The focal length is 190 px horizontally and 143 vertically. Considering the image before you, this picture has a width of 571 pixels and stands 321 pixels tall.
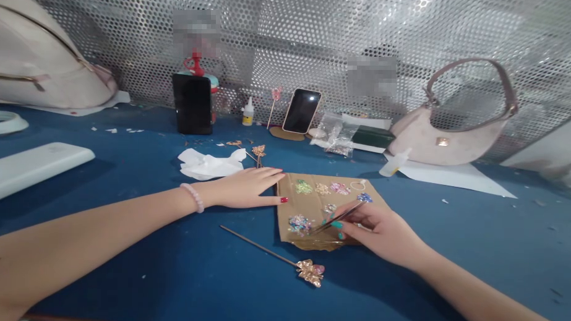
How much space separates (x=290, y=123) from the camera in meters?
1.009

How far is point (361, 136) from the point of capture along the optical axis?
54.3 cm

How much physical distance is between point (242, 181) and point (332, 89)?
128.6cm

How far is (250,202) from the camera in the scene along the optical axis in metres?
0.273

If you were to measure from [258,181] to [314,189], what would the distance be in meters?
0.106

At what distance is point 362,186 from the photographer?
39.4cm

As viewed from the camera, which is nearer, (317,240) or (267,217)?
(317,240)

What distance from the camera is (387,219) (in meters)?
0.220

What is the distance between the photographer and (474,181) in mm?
543

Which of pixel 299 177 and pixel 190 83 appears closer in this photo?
pixel 299 177

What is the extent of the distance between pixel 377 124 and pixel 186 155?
0.503m

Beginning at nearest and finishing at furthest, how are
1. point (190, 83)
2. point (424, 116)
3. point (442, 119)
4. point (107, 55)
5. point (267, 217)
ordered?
point (267, 217)
point (190, 83)
point (424, 116)
point (442, 119)
point (107, 55)

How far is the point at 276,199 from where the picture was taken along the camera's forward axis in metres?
0.294

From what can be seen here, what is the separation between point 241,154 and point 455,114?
0.626 metres

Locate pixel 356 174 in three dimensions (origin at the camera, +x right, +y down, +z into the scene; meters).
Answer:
(0.161, 0.043, 0.451)

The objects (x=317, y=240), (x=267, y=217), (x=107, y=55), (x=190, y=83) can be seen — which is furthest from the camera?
(x=107, y=55)

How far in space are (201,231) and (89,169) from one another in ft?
0.795

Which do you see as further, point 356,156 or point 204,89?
point 356,156

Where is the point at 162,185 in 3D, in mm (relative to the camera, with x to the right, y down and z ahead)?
(-198, 53, 296)

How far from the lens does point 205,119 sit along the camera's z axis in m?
0.465

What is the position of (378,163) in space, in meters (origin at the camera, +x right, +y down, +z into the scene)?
(0.241, 0.011, 0.527)

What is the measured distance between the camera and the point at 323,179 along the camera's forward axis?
39.3 cm

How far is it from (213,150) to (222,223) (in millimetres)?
234
